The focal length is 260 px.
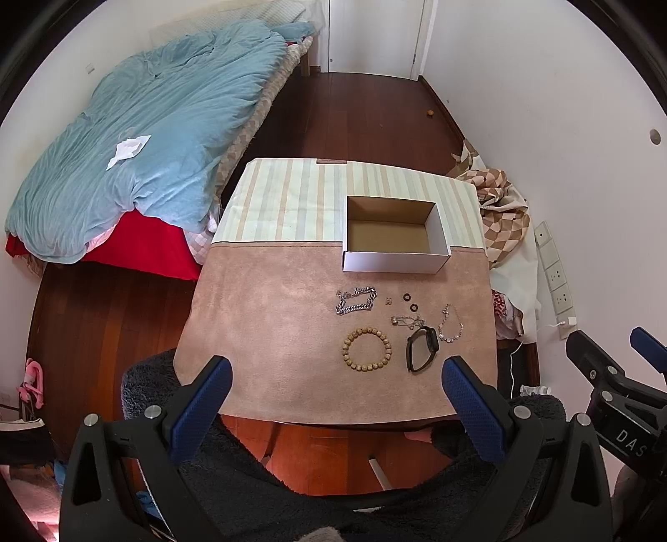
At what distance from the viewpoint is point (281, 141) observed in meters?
1.302

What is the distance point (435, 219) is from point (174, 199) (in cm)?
53.7

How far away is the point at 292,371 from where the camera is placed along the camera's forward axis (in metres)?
0.386

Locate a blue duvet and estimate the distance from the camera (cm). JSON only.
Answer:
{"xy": [146, 146], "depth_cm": 39.7}

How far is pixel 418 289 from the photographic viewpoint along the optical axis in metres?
0.450

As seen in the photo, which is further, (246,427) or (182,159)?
(246,427)

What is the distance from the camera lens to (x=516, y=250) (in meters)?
0.801

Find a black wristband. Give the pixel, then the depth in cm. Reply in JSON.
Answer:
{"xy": [422, 348], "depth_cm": 40.6}

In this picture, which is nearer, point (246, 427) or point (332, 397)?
point (332, 397)

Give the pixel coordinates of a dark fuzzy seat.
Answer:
(239, 490)

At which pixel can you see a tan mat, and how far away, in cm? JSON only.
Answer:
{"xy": [271, 334], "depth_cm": 41.1}

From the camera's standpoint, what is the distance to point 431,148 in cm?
133.3

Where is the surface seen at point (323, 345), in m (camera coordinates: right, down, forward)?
(-0.019, 0.100, 0.406)

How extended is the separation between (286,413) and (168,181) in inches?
19.81

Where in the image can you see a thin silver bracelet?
[450, 323]

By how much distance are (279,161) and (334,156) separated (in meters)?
0.769

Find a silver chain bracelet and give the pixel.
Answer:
(355,301)

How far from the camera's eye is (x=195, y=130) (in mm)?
450

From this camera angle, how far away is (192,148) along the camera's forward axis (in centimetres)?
44.1

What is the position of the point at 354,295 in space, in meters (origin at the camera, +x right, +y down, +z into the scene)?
(0.034, 0.022, 0.442)

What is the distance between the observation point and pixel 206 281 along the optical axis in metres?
0.445

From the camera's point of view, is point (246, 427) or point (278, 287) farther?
point (246, 427)

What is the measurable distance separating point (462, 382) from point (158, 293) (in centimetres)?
112.5
